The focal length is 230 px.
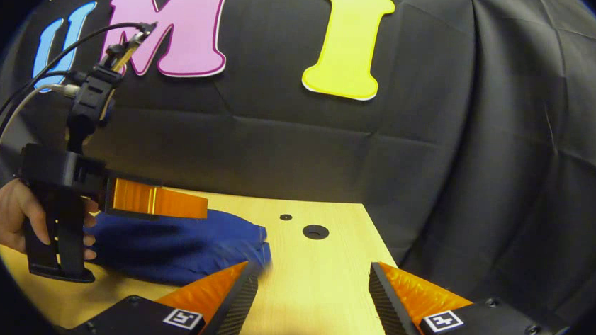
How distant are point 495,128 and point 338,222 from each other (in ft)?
1.53

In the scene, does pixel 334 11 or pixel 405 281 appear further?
pixel 334 11

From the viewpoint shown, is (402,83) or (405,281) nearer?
(405,281)

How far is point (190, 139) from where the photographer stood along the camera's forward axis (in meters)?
0.48

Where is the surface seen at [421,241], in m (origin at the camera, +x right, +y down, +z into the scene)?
(0.366, 0.255, 0.573)

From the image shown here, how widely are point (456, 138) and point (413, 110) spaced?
15.7 cm

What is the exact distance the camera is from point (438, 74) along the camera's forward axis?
0.40m

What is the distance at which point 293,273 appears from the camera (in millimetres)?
352

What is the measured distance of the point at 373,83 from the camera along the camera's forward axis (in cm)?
41.7

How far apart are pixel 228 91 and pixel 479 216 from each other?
2.187 feet

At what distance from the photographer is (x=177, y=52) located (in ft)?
1.21

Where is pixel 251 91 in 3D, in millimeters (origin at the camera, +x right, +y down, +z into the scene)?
(-96, -173, 429)

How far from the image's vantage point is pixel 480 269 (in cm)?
38.1

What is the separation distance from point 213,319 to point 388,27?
542 mm

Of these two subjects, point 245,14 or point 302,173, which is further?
point 302,173

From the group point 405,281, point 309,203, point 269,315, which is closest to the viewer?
point 405,281

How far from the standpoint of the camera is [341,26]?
359 millimetres

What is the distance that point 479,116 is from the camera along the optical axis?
0.41m

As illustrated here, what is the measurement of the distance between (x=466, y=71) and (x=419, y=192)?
387 mm

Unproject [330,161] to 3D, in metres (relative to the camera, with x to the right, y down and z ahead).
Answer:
(0.074, -0.015, 0.512)

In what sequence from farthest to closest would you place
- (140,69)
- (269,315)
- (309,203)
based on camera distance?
(309,203) → (140,69) → (269,315)

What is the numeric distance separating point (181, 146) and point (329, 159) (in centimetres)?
35.3

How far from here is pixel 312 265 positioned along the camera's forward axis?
37.2 centimetres
